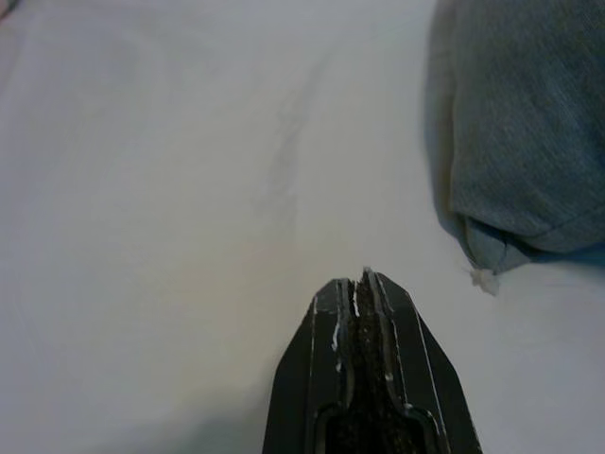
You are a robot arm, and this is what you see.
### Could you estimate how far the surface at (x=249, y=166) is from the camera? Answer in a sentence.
That's 0.29 metres.

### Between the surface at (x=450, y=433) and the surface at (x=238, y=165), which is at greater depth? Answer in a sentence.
The surface at (x=238, y=165) is further.

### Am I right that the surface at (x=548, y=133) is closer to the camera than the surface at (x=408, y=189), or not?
yes

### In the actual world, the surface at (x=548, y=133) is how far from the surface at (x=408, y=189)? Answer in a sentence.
I get 0.09 metres.

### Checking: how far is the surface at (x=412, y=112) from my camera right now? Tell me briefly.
Estimated at 0.30 metres.

